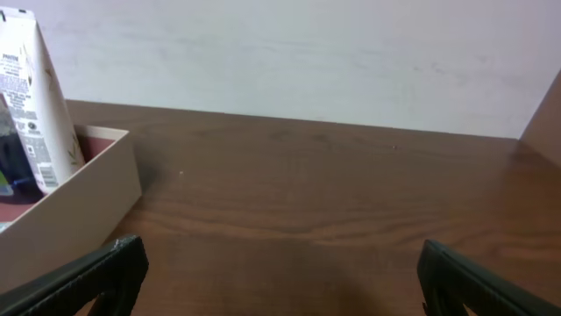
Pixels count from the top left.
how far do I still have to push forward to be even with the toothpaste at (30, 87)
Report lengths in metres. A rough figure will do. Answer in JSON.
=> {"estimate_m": 0.19}
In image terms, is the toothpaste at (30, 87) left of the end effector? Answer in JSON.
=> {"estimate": true}
